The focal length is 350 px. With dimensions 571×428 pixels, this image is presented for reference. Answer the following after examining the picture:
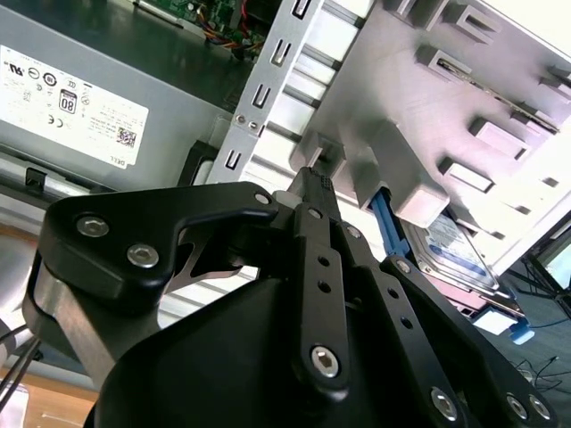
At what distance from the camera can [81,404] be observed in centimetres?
84.7

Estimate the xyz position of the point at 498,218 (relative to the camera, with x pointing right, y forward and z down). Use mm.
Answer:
(247, 404, 7)

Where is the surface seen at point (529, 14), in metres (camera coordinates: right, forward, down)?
(0.207, 0.295, -0.167)

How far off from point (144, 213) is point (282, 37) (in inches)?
4.38

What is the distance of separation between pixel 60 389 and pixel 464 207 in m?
0.962

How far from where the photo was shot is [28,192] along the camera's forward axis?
21.0 centimetres

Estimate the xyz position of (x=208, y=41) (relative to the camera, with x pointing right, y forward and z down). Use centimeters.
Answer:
(-6.9, 31.6, -15.4)

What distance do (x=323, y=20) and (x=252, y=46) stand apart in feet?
0.218

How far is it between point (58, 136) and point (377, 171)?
268 millimetres

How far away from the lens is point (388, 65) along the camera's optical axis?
1.040 feet

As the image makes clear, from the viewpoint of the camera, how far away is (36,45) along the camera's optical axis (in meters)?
0.177

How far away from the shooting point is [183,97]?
7.40 inches

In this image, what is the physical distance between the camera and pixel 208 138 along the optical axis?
7.83 inches

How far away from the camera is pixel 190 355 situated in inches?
2.45

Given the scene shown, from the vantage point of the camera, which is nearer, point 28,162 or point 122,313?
point 122,313

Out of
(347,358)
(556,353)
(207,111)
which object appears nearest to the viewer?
(347,358)

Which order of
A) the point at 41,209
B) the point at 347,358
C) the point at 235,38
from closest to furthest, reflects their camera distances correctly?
the point at 347,358 < the point at 41,209 < the point at 235,38

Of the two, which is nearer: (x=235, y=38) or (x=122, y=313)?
(x=122, y=313)

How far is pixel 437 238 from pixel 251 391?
0.912 ft

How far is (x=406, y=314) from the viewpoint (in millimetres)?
88

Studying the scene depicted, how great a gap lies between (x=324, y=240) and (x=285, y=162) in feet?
0.909

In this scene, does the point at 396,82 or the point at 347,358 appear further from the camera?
the point at 396,82

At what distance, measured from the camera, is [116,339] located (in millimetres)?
68
